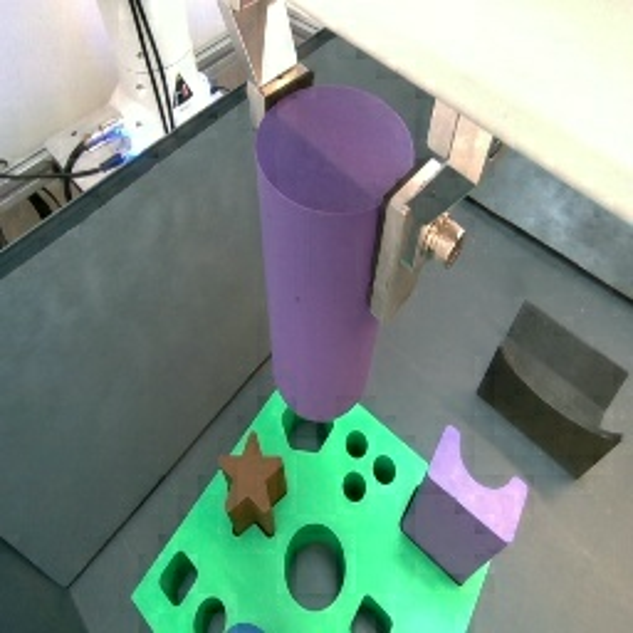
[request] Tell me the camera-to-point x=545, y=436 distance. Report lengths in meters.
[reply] 0.412 m
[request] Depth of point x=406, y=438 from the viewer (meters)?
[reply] 0.435 m
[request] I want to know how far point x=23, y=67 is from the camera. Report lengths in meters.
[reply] 0.667 m
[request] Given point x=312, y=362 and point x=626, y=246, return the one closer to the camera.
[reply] Point x=312, y=362
